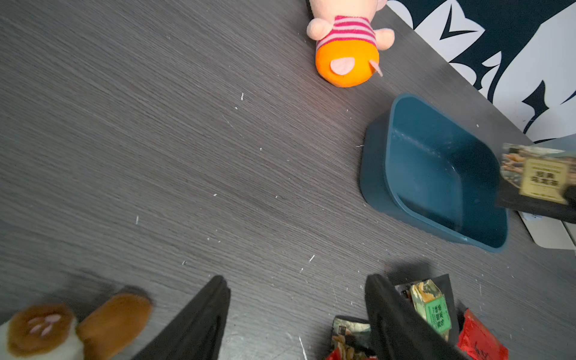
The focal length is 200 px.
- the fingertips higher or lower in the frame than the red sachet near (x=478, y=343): higher
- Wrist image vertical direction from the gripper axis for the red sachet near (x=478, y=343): down
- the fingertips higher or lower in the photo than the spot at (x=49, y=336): higher
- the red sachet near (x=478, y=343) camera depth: 11.6 inches
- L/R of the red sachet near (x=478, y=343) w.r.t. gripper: right
